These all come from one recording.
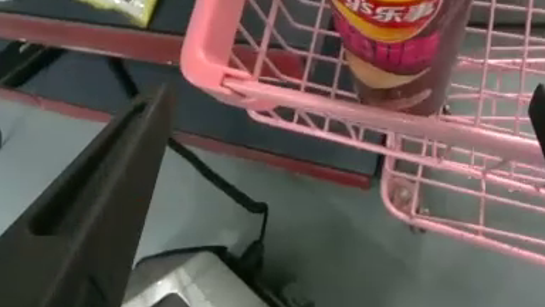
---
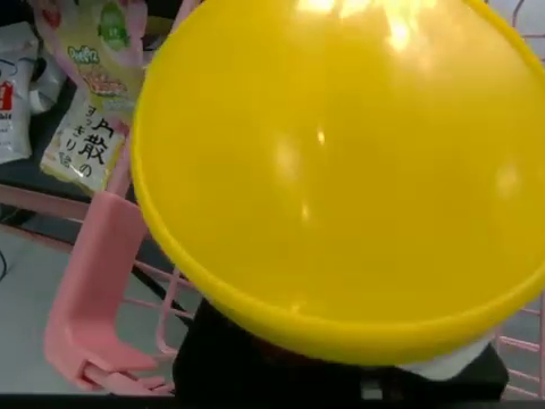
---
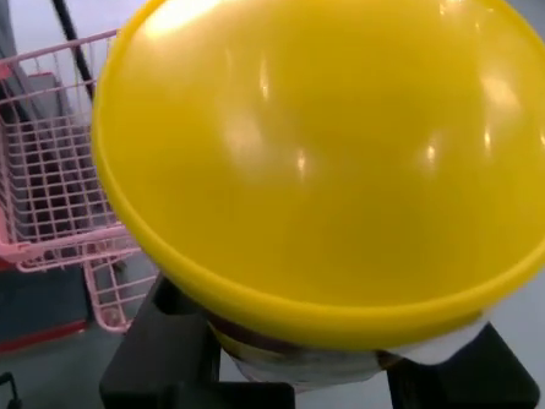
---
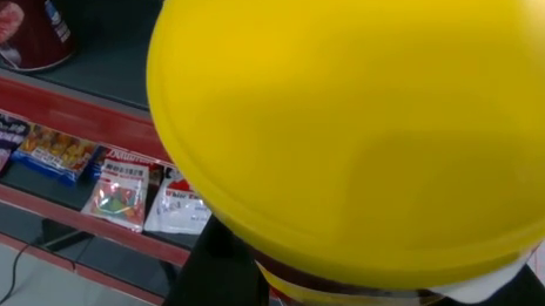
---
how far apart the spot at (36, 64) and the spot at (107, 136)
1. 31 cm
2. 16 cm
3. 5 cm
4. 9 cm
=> 4
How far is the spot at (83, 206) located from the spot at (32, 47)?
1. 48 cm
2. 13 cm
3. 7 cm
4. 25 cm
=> 1
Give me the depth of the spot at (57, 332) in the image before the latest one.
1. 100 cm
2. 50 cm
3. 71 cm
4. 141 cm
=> 1
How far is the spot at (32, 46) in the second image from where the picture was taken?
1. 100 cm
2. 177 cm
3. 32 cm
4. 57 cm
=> 4
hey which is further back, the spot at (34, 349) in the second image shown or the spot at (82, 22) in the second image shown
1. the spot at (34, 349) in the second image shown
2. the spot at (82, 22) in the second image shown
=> 1
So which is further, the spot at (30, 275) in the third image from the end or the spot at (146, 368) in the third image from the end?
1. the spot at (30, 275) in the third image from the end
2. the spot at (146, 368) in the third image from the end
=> 1
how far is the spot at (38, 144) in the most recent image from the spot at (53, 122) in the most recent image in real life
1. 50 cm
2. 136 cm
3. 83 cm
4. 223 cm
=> 1
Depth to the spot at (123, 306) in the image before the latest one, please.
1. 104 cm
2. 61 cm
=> 1
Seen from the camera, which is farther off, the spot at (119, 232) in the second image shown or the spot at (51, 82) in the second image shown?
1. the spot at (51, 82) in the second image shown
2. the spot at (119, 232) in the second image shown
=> 1
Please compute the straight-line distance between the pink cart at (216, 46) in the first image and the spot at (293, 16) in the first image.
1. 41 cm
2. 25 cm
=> 2
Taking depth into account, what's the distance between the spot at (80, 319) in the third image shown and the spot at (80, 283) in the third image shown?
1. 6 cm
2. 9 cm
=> 2
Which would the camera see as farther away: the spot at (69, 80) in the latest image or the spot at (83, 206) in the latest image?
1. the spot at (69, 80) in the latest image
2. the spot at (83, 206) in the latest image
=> 2
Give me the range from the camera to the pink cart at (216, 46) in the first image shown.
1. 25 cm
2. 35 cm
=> 1
